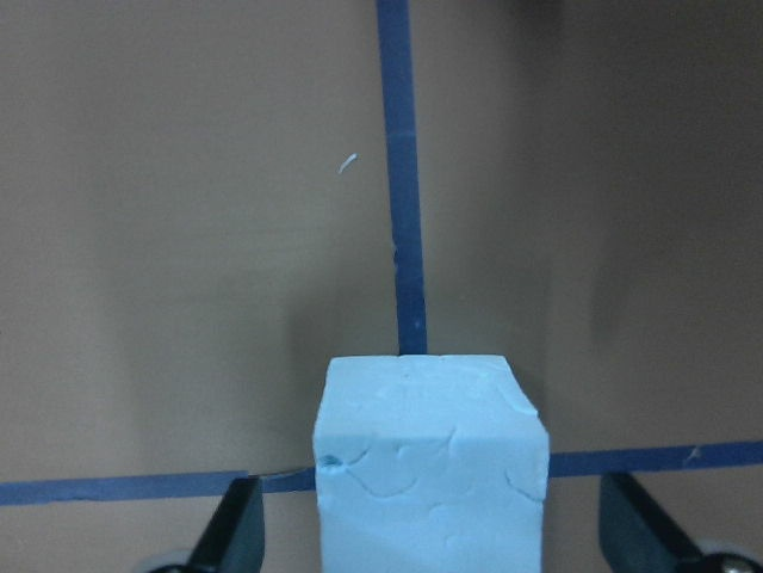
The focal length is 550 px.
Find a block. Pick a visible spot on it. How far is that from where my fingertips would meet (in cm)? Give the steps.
Where the fingertips would meet: at (427, 487), depth ≈ 16.0 cm
Block: at (430, 444), depth ≈ 13.8 cm
Ahead = object depth - fingertip depth = 13.8 - 16.0 = -2.2 cm
Right of the fingertips ≈ -0.1 cm
Down from the fingertips ≈ -1.8 cm
Straight-line distance = sqrt(ahead^2 + right^2 + down^2) = sqrt((-2.2)^2 + (-0.1)^2 + (-1.8)^2) = 2.8 cm
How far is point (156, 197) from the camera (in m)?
0.185
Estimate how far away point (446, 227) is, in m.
0.186
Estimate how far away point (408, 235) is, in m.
0.187
